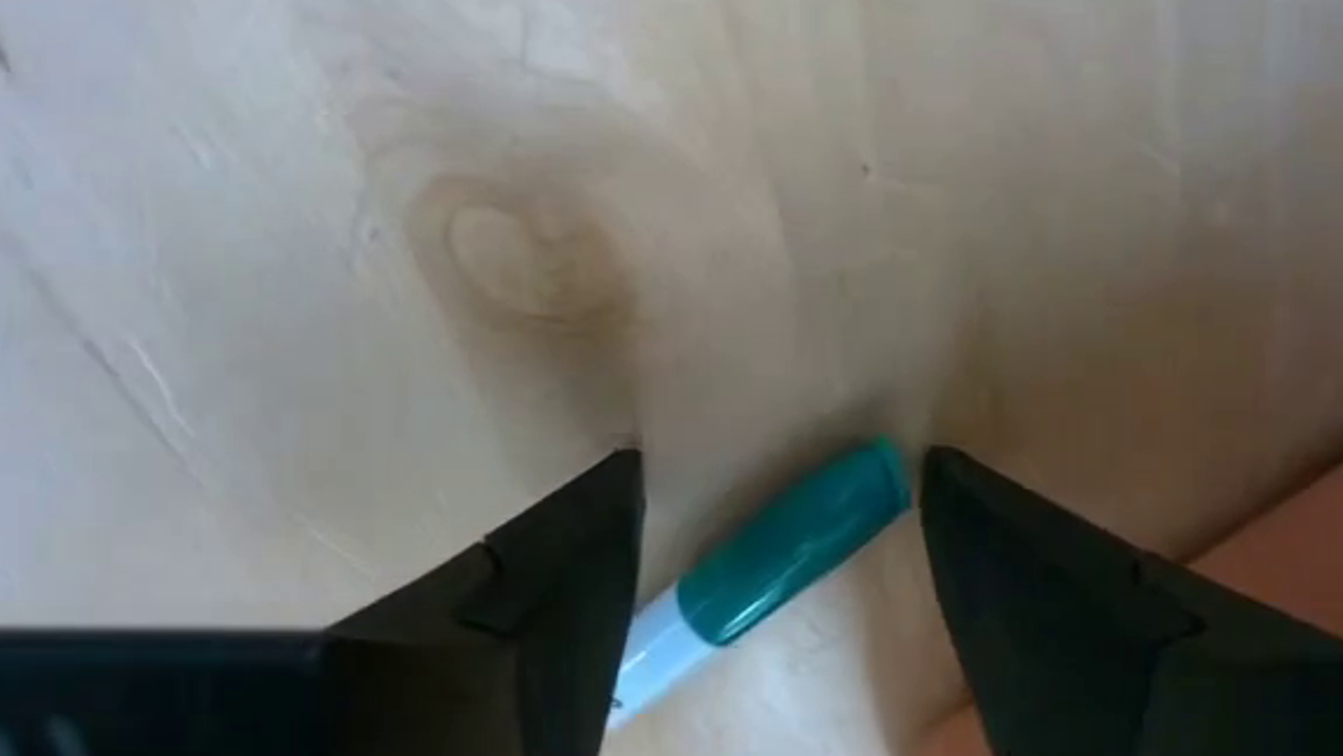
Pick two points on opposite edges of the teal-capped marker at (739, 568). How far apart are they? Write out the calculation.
Actual size ~ 1.2 cm
Opposite edges: (719, 540), (772, 612)
Apparent size = sqrt((772 - 719)**2 + (612 - 540)**2) = 89 px
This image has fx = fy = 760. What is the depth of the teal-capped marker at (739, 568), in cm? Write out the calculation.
Depth = focal length * actual size / apparent size = 760 * 1.2 / 89 = 10.2 cm
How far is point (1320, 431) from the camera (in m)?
0.105
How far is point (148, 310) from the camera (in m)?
0.102
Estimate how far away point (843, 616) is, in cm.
12.3
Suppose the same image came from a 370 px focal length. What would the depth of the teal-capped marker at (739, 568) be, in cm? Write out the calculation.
Depth = focal length * actual size / apparent size = 370 * 1.2 / 89 = 5.0 cm
